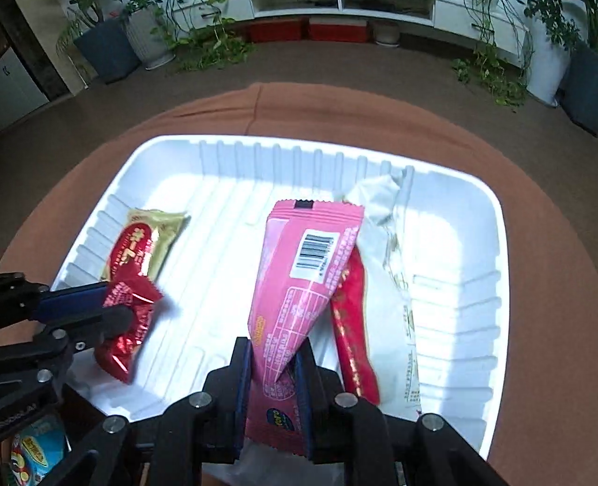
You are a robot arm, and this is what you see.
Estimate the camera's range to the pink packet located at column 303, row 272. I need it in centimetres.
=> 10.4cm
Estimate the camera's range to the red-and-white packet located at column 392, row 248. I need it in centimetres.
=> 15.1cm
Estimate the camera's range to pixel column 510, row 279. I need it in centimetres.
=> 14.5cm
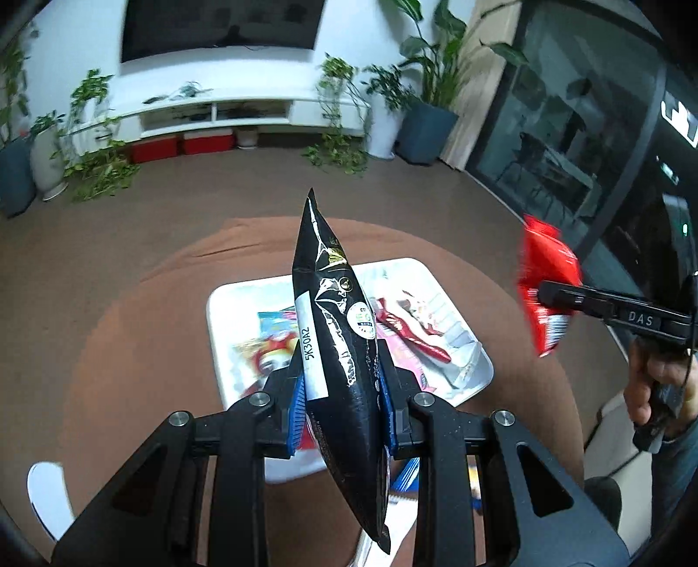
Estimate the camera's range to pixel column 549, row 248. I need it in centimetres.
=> 19.3cm
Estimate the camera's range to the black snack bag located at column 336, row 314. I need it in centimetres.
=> 10.2cm
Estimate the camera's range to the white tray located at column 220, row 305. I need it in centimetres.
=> 30.0cm
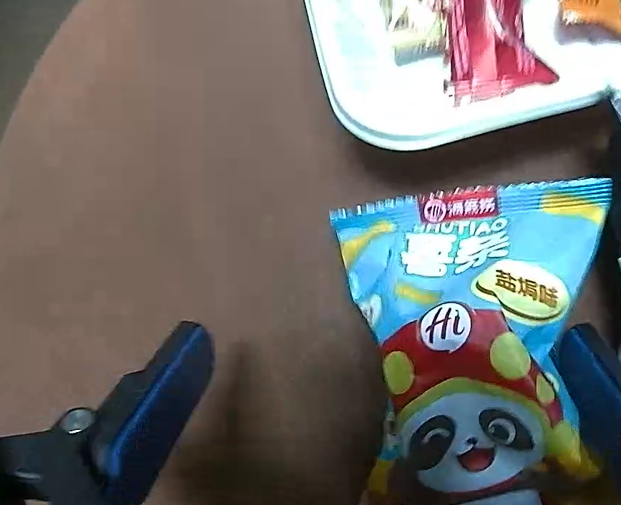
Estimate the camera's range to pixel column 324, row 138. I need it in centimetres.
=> 20.0cm
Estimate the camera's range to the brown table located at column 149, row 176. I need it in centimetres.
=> 22.2cm
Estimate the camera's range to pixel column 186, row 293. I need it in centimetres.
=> 19.8cm
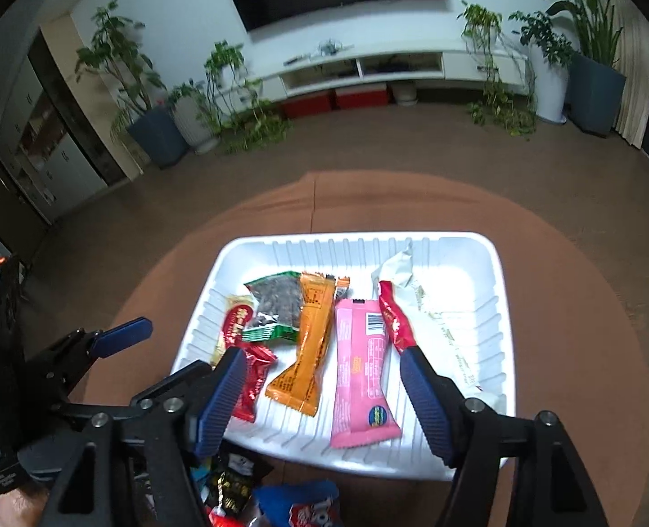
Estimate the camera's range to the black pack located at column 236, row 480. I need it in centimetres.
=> 15.2cm
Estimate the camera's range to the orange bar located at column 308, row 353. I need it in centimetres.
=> 20.4cm
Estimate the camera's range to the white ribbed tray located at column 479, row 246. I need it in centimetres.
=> 22.3cm
